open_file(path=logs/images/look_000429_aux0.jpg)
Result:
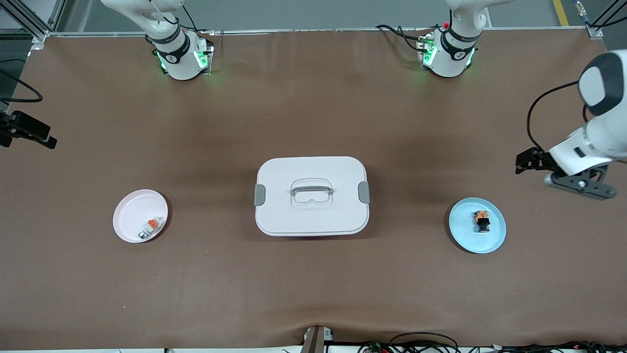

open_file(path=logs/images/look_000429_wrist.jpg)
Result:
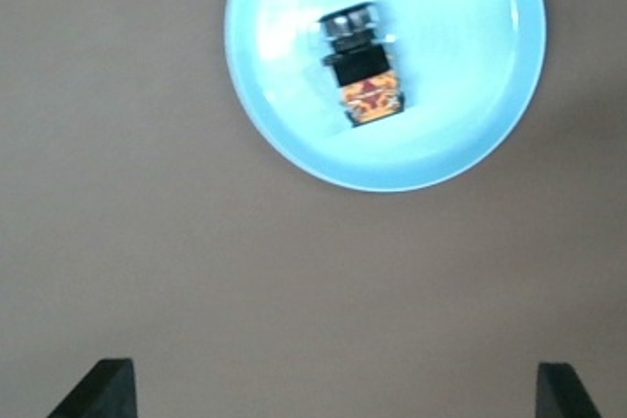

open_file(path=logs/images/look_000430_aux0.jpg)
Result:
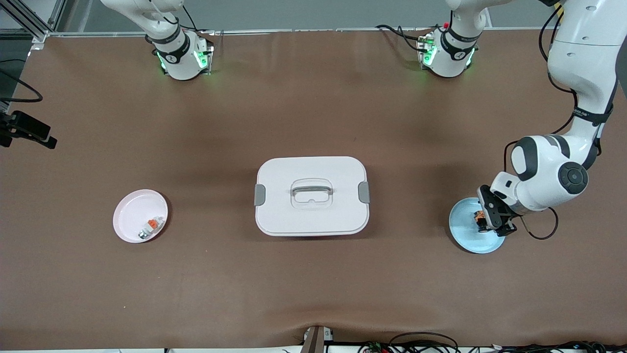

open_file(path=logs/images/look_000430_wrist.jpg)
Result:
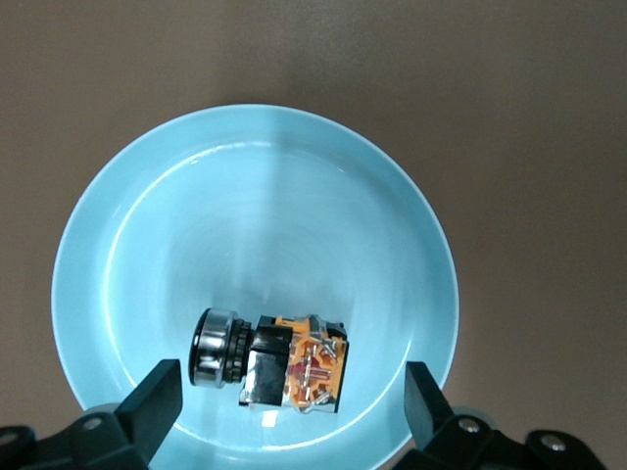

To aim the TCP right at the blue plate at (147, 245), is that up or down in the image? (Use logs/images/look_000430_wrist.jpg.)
Up
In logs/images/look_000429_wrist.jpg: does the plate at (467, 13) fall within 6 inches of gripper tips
No
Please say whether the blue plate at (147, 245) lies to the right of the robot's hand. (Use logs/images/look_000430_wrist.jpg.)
No
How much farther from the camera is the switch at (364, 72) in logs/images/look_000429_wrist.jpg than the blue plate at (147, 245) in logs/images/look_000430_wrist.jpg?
7.9 inches
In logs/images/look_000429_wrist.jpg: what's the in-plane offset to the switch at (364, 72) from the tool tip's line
Right 0.1 inches / up 3.2 inches
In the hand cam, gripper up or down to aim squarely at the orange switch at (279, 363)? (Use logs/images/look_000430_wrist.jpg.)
Up
